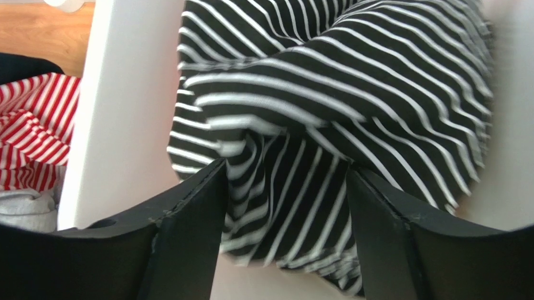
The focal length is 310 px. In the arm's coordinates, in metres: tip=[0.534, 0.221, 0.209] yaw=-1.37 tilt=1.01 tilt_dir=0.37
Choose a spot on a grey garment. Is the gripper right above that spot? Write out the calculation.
Grey garment: at (21, 208)
Where the gripper would land: (286, 165)
Offset right in the picture ≈ -0.331 m
Offset up in the picture ≈ -0.045 m
Picture right, in the arm's axes = (cos(yaw), sin(yaw)) = (cos(-1.37), sin(-1.37)) = (0.199, -0.980)
Picture up, in the arm's axes = (-sin(yaw), cos(yaw)) = (0.980, 0.199)
Move = offset right × picture right + offset up × picture up = -0.331 × (0.199, -0.980) + (-0.045) × (0.980, 0.199) = (-0.110, 0.315) m
Goal = tip + move = (0.534, 0.221) + (-0.110, 0.315) = (0.424, 0.536) m
Distance to move = √((-0.110)² + 0.315²) = 0.334 m
Lined up (within 0.02 m)? 0.334 ≥ 0.02, so no
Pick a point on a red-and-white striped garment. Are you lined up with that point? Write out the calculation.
Red-and-white striped garment: at (31, 104)
Where the gripper would land: (286, 165)
Offset right in the picture ≈ -0.336 m
Offset up in the picture ≈ 0.072 m
Picture right, in the arm's axes = (cos(yaw), sin(yaw)) = (cos(-1.37), sin(-1.37)) = (0.199, -0.980)
Picture up, in the arm's axes = (-sin(yaw), cos(yaw)) = (0.980, 0.199)
Move = offset right × picture right + offset up × picture up = -0.336 × (0.199, -0.980) + 0.072 × (0.980, 0.199) = (0.004, 0.344) m
Goal = tip + move = (0.534, 0.221) + (0.004, 0.344) = (0.538, 0.565) m
Distance to move = √(0.004² + 0.344²) = 0.344 m
Lined up (within 0.02 m)? 0.344 ≥ 0.02, so no
